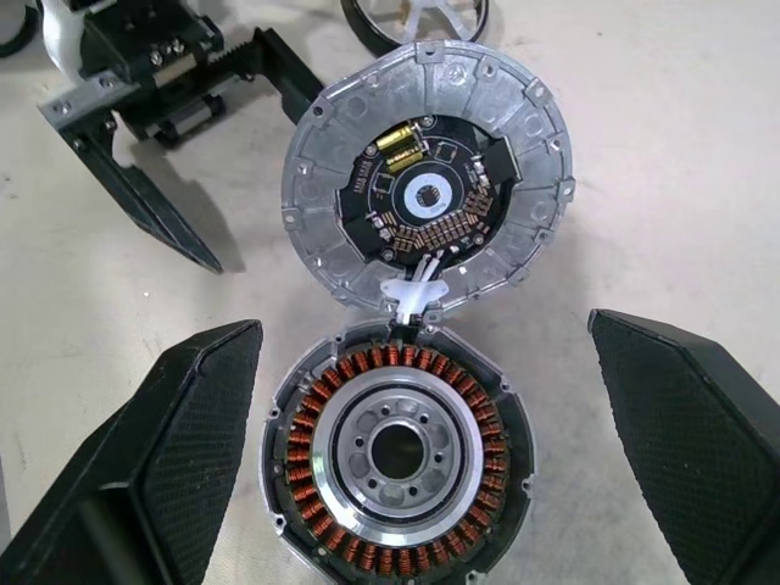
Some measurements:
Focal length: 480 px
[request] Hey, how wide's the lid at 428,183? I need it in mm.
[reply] About 87 mm.
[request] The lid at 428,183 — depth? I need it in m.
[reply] About 0.15 m.
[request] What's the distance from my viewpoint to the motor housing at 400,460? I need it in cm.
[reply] About 15 cm.
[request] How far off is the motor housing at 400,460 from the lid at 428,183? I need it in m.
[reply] About 0.09 m.
